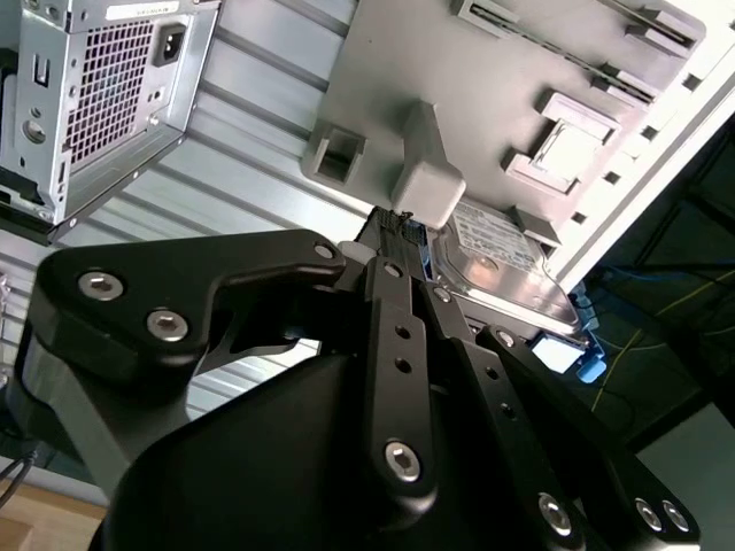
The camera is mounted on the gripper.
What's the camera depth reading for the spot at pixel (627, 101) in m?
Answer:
Close to 0.297 m.
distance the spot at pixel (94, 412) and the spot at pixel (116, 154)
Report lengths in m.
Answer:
Just about 0.255 m.
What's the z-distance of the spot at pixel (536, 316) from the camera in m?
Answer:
0.247 m from the camera.
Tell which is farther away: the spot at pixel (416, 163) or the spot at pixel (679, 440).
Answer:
I think the spot at pixel (679, 440).
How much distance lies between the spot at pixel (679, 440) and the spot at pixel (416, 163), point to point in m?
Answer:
They're about 1.856 m apart.
